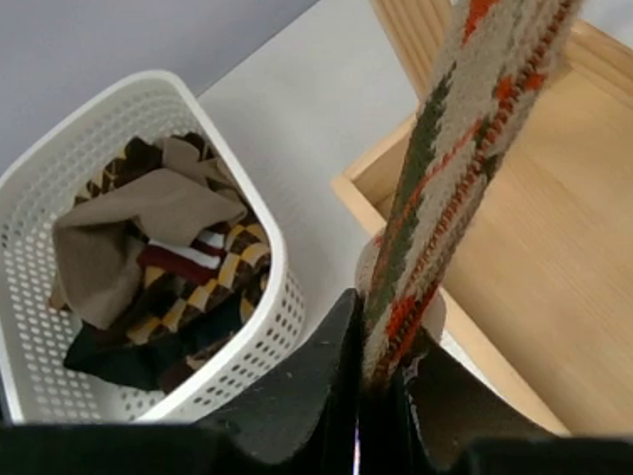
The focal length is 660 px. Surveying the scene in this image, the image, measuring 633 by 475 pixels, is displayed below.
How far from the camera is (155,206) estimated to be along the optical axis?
52.4 cm

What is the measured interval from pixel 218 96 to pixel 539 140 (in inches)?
14.42

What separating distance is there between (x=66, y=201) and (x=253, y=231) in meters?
0.272

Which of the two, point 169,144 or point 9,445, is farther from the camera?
point 169,144

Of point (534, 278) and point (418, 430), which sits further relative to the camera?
point (534, 278)

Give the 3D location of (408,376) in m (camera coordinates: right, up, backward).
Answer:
(0.014, -0.020, -0.096)

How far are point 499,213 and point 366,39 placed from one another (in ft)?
0.874

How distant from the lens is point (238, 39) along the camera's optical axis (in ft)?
2.646

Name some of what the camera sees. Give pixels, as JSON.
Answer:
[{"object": "sock", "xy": [524, 22]}]

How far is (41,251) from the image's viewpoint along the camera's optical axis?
0.683 m

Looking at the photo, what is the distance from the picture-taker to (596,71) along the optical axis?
19.42 inches

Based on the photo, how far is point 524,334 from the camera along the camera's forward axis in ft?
1.457

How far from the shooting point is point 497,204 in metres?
0.502

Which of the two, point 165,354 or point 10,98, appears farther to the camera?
point 10,98

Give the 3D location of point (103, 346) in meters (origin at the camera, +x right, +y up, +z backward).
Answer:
(-0.166, -0.085, -0.544)

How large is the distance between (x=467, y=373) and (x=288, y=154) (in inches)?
21.79

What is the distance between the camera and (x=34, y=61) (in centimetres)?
72.1

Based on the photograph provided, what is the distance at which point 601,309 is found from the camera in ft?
1.400
